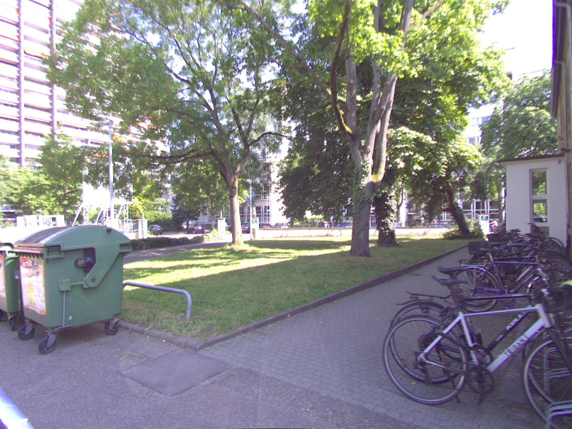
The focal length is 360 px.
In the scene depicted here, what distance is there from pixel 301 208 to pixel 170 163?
8.74 meters

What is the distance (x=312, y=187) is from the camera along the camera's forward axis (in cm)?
1865

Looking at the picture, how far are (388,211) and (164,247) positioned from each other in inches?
522

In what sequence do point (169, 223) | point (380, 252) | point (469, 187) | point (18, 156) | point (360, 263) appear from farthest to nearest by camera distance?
point (18, 156) → point (169, 223) → point (469, 187) → point (380, 252) → point (360, 263)

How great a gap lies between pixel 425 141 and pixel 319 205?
596cm

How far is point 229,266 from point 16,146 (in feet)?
273

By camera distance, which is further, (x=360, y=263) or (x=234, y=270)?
(x=360, y=263)

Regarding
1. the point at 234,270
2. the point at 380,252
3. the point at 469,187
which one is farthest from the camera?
the point at 469,187

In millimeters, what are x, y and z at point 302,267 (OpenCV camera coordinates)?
(446, 1415, 9751)

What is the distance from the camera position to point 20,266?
448 cm

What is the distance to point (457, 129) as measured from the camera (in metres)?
19.1

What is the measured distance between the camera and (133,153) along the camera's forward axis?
15.7 meters

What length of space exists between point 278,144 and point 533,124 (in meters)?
20.0

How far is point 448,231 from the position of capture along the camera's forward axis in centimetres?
2856

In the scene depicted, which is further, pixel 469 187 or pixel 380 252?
pixel 469 187

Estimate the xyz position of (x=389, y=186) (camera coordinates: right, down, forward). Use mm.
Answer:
(4481, -1184, 15614)

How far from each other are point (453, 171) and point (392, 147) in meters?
10.7

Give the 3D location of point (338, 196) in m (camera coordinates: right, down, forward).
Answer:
(2.46, -0.86, 17.08)

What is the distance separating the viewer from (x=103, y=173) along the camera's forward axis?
47.3 feet

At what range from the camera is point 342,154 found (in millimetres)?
18818

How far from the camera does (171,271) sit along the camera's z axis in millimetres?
9955

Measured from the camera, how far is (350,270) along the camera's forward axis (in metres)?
9.24
